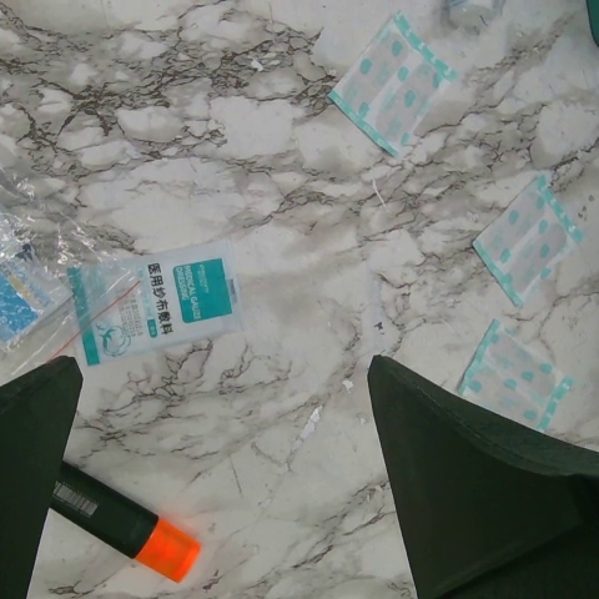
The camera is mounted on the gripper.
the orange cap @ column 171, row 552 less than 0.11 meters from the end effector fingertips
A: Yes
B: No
B
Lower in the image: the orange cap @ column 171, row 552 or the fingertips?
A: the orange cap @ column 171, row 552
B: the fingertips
A
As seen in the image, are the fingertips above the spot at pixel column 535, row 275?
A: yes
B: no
B
